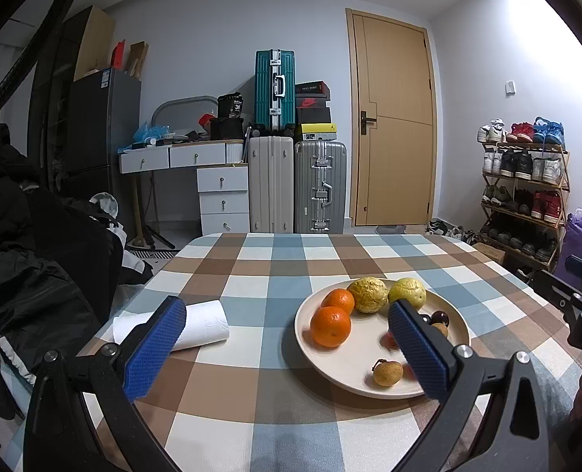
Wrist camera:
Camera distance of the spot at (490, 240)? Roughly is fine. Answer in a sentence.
The distance between the lens and the spot at (490, 240) is 5 feet.

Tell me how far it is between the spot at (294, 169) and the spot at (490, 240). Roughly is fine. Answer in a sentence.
Measured point to point, the spot at (294, 169) and the spot at (490, 240) are 6 feet apart.

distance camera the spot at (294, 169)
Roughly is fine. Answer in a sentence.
The spot at (294, 169) lies at roughly 6 feet from the camera.

